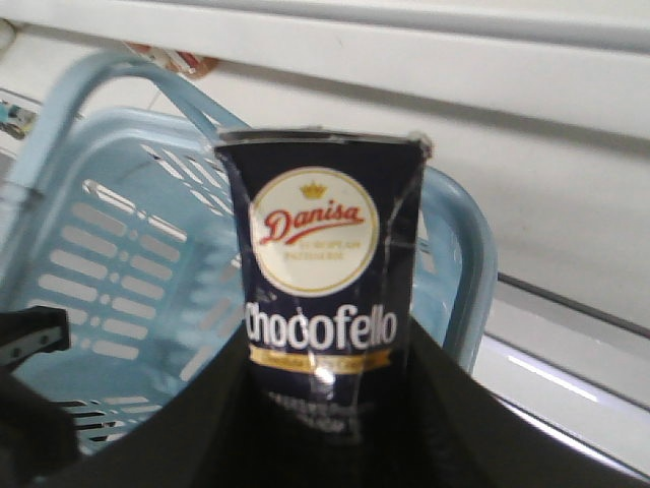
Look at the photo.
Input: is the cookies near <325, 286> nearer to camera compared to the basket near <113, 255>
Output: yes
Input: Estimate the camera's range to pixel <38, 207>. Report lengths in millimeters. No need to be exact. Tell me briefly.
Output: 187 millimeters from the camera.
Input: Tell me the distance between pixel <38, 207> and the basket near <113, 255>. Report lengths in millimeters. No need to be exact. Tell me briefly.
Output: Best guess: 197 millimeters.
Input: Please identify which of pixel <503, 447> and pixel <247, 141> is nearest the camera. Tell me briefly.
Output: The nearer one is pixel <503, 447>.
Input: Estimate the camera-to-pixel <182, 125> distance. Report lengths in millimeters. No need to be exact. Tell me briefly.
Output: Close to 253 millimeters.
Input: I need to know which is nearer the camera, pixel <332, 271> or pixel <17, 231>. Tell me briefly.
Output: I'd say pixel <332, 271>.
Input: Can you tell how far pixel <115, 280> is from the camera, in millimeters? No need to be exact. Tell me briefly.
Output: It's about 383 millimeters away.
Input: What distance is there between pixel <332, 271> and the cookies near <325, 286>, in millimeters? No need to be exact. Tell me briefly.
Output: About 3 millimeters, straight-line.
